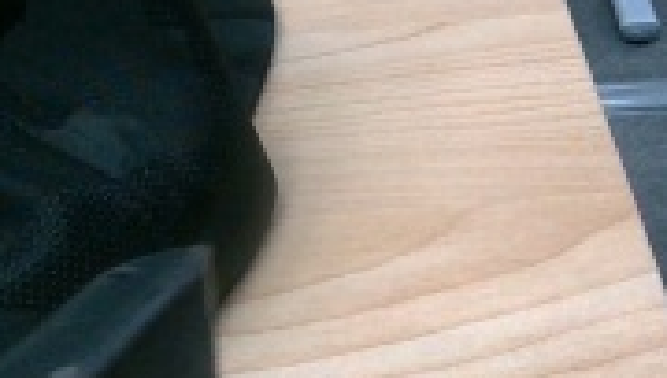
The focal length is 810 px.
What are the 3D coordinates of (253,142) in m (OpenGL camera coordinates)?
(-0.017, 0.010, -0.189)

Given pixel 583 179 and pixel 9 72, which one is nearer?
pixel 9 72

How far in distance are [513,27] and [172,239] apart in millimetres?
150

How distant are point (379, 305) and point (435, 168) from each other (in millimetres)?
50

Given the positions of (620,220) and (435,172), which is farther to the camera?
(435,172)

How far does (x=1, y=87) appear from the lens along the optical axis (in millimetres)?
154

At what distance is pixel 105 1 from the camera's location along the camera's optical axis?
16.7 cm

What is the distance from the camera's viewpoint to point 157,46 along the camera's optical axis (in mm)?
172

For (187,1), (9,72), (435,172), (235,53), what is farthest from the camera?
(235,53)

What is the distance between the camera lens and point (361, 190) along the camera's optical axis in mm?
208

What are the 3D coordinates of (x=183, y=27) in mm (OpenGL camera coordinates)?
(-30, 33, -177)

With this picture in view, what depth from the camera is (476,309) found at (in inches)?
6.64

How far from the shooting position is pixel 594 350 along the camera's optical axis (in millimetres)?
154

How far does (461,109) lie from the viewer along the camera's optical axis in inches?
9.10

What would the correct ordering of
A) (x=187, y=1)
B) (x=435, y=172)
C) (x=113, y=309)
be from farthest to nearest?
(x=435, y=172) > (x=187, y=1) > (x=113, y=309)

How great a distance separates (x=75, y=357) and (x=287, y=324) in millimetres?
105

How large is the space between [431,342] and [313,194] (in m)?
0.061

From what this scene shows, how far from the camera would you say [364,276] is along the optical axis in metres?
0.183

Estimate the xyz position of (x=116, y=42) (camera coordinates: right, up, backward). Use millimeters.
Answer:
(-41, 28, -167)

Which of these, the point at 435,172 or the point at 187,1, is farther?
the point at 435,172

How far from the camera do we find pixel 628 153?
1.144m

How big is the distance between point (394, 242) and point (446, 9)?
121mm

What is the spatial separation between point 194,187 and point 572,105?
11.2 centimetres
